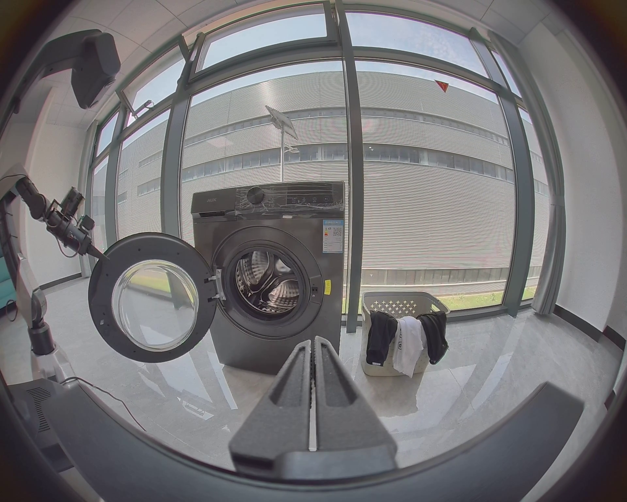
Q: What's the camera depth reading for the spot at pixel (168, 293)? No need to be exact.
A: 46 cm
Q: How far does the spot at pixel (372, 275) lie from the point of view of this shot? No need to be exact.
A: 109 cm
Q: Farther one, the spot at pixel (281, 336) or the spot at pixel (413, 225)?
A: The spot at pixel (413, 225)
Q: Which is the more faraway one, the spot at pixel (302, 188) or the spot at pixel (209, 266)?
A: The spot at pixel (209, 266)
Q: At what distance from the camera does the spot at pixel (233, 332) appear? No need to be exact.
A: 66 cm
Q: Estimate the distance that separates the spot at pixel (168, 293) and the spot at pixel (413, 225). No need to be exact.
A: 130 cm
